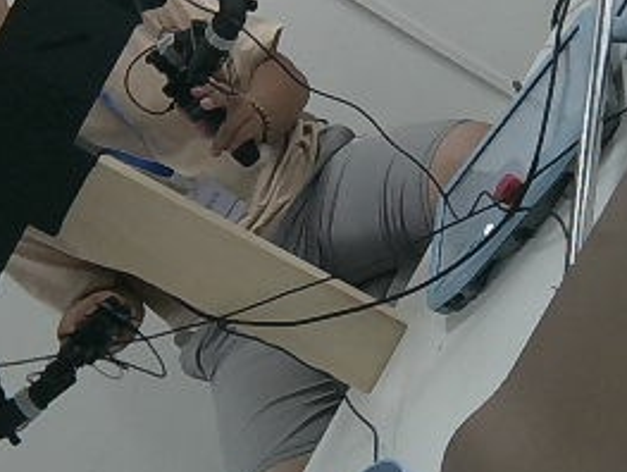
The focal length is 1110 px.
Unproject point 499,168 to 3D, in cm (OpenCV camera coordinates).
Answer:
(19.3, -7.1, 114.4)

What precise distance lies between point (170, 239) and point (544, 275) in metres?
0.449

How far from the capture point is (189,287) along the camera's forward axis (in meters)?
1.237

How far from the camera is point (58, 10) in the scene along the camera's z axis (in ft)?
3.861

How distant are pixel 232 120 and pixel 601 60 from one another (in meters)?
0.673

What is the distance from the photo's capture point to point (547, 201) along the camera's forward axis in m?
1.013

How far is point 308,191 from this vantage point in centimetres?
166.2

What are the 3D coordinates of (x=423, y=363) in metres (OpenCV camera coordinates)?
(0.114, 0.132, 1.141)

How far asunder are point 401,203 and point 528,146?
379 mm

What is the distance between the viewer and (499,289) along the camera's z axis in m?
1.044

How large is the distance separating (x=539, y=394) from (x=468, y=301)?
498mm

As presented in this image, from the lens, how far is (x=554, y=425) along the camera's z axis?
22.54 inches

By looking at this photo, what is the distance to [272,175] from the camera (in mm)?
1696

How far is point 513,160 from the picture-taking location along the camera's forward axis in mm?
1117

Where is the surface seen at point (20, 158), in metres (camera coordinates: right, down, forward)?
(-0.308, -0.081, 1.191)

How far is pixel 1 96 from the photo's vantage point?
1.178 metres
